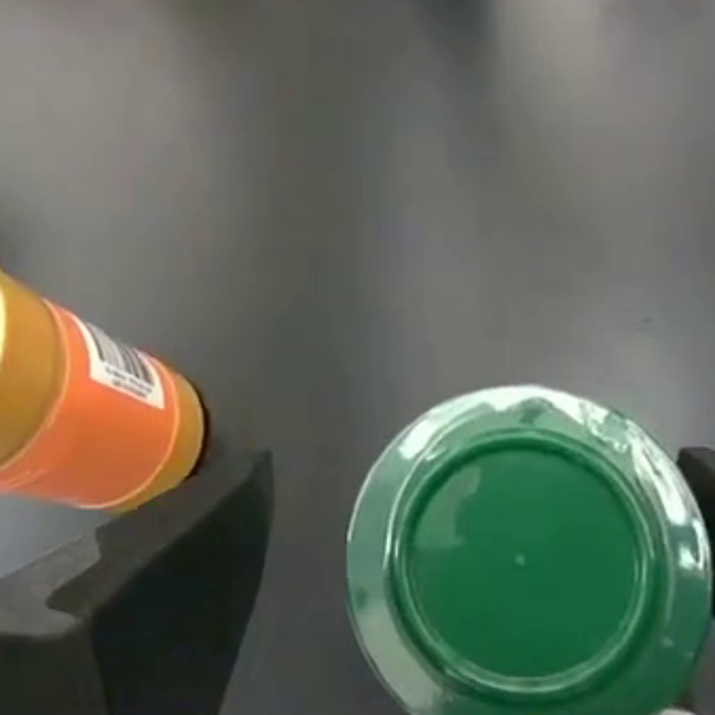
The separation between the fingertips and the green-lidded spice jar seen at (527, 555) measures 1.1 in.
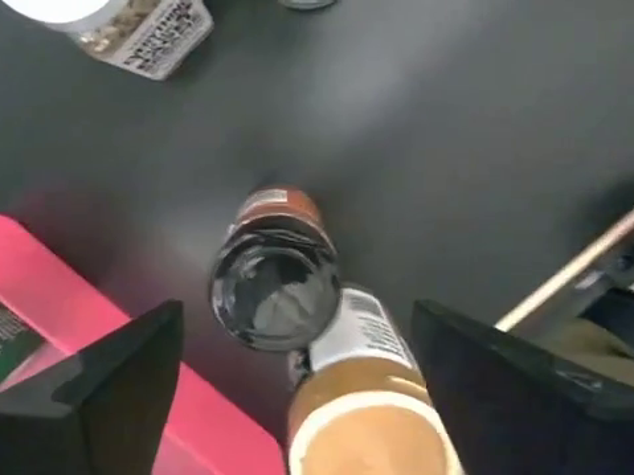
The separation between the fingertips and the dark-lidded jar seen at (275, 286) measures 1.2 in.
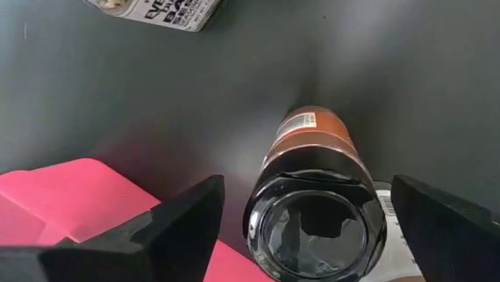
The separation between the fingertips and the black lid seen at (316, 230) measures 1.1 in.
